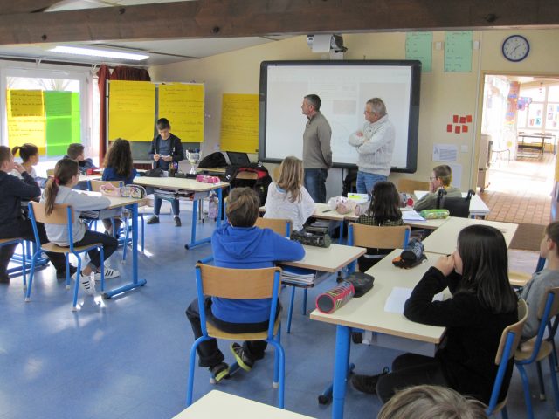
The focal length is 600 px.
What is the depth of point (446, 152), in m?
7.34
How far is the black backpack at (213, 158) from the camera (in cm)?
825.0
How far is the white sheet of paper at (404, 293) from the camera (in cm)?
271.0
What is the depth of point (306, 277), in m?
3.24
